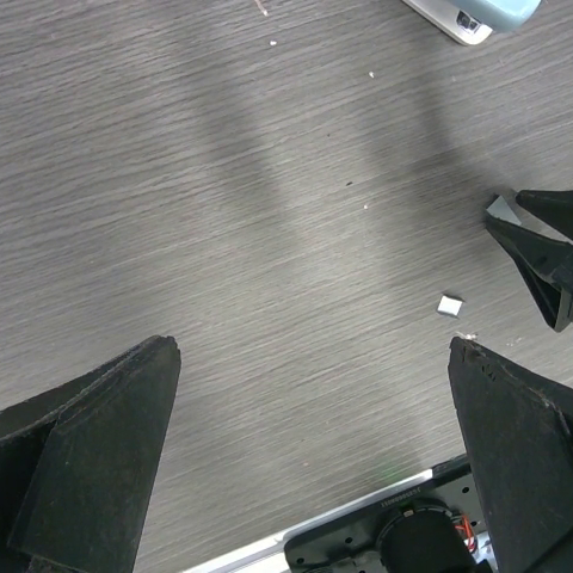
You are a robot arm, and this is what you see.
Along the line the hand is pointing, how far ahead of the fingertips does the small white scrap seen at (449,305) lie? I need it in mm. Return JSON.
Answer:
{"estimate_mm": 112}
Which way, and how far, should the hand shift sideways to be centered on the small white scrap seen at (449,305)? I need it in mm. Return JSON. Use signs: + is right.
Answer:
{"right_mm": 90}
